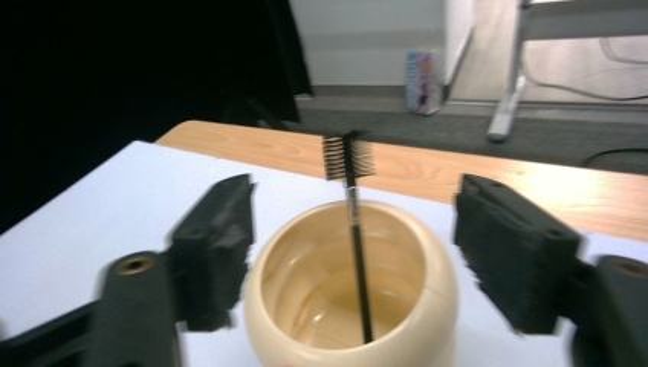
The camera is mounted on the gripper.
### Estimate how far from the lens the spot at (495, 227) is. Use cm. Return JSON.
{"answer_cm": 8}

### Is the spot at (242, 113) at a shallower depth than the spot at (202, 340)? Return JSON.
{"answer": false}

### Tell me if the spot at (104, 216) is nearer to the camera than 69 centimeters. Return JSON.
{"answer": true}

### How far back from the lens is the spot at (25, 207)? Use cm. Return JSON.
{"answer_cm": 93}

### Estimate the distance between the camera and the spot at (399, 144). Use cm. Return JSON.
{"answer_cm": 138}

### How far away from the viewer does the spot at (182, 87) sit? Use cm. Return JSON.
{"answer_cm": 125}

